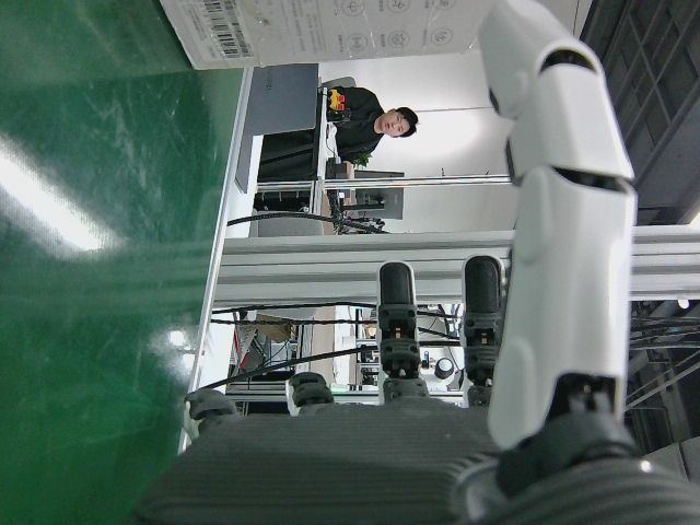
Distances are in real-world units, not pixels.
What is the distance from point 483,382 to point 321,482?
0.525 ft

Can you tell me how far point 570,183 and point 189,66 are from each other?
245 millimetres

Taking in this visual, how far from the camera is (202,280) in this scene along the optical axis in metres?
0.286

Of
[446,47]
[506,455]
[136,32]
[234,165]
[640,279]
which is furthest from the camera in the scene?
[640,279]

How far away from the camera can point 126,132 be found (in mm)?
201

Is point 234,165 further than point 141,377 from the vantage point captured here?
Yes

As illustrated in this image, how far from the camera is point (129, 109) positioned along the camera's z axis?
0.204 m

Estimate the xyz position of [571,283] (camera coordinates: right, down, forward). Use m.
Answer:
(0.032, 0.003, 0.074)

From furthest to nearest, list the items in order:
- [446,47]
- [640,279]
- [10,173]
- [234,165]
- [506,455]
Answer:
[640,279] → [234,165] → [446,47] → [10,173] → [506,455]

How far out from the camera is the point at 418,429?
95 millimetres

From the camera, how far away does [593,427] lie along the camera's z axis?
6.7 centimetres

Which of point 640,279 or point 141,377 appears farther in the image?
point 640,279

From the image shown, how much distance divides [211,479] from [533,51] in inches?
3.69

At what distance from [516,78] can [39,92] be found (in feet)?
0.446

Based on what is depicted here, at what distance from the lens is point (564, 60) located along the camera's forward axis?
9.3cm

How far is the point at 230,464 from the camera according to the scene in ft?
0.269

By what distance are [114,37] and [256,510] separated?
188mm

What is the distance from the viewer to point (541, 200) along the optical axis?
3.18 inches

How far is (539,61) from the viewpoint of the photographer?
0.093 metres

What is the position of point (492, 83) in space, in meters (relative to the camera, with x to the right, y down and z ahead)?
(0.030, -0.038, 0.106)

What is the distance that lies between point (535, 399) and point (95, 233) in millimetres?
161

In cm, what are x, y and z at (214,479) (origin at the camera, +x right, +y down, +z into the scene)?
(-2.1, 3.3, 7.8)

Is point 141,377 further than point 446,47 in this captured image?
No
